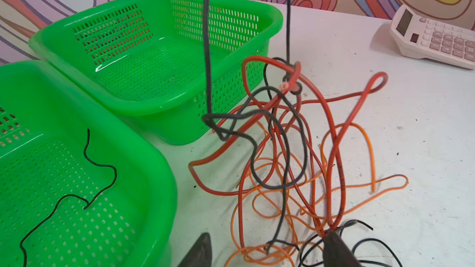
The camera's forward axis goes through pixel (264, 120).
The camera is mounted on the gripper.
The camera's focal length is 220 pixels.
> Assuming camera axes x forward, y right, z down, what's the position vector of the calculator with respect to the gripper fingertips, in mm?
(295, 278, -182)
